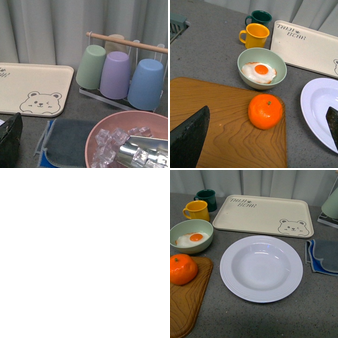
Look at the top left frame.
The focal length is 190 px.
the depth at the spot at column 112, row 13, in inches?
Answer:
24.3 in
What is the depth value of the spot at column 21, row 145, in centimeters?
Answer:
42.8 cm
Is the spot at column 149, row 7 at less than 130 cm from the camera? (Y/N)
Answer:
Y
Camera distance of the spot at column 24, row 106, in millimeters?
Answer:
535 mm
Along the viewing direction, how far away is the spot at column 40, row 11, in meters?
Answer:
0.586 m
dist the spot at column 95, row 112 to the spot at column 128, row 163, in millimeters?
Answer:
219 mm
